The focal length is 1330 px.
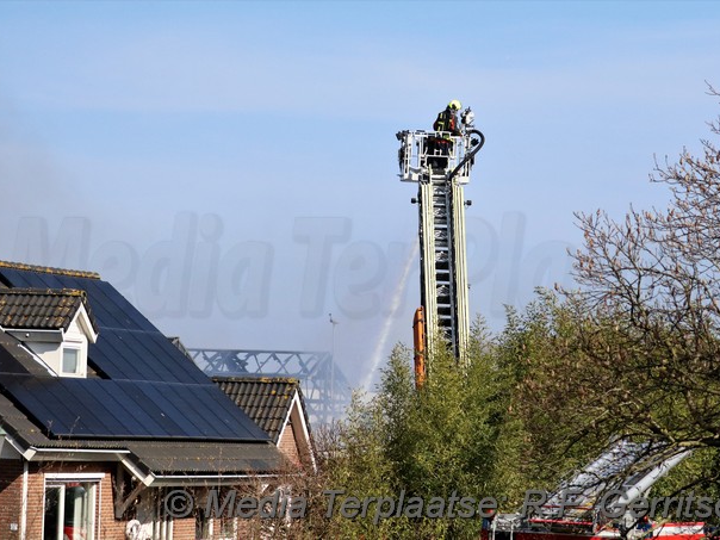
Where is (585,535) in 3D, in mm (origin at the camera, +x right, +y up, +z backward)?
(3638, -4281, -21334)

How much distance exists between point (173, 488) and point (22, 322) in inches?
199

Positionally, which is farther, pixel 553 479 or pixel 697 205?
pixel 553 479

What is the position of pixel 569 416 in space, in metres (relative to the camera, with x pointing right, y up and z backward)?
(3.26, -2.28, -20.64)

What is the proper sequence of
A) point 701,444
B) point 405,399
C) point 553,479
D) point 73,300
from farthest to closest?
1. point 405,399
2. point 73,300
3. point 553,479
4. point 701,444

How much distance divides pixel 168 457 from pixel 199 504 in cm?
251

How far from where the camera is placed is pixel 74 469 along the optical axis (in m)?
27.2

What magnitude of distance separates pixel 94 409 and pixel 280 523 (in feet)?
15.3

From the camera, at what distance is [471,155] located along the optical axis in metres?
49.7

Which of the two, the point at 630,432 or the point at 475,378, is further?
the point at 475,378

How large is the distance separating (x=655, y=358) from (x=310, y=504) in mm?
11593

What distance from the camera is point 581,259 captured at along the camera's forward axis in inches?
822

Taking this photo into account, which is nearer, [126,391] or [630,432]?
[630,432]

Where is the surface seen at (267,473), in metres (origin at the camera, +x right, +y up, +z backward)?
(-2.15, -4.74, -30.92)

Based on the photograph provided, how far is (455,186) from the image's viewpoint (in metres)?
50.3

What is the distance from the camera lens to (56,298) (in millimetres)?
30678

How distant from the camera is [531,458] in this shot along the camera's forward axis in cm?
2202

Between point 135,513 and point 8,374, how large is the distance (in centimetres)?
407

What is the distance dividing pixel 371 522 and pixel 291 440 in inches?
266

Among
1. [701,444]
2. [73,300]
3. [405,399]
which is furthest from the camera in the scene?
[405,399]

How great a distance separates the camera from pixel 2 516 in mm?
25958

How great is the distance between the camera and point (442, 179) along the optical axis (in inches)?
1988

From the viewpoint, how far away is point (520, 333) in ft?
145
